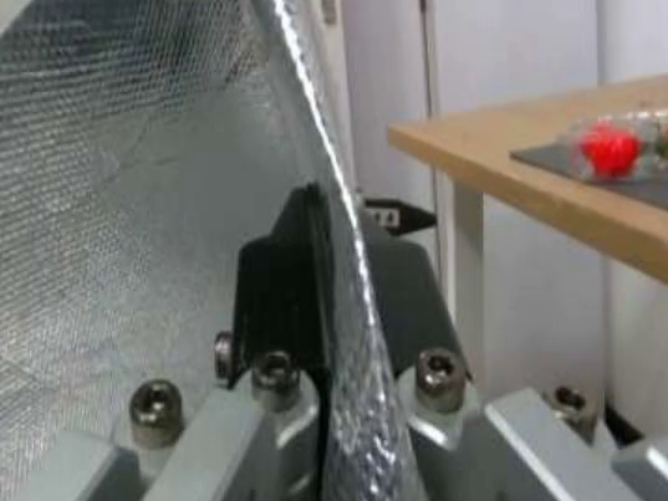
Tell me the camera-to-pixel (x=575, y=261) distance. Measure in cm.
Maybe 145.2 cm.
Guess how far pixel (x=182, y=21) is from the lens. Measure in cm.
About 15.4 cm from the camera.
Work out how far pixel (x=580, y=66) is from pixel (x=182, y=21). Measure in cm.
133.0 cm or so.
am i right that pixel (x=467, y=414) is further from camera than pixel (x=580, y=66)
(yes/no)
no
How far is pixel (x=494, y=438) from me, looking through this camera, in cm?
The depth is 8.5 cm.
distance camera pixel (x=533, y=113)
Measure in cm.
That's 84.9 cm.
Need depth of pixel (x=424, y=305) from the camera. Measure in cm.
That's 11.2 cm.
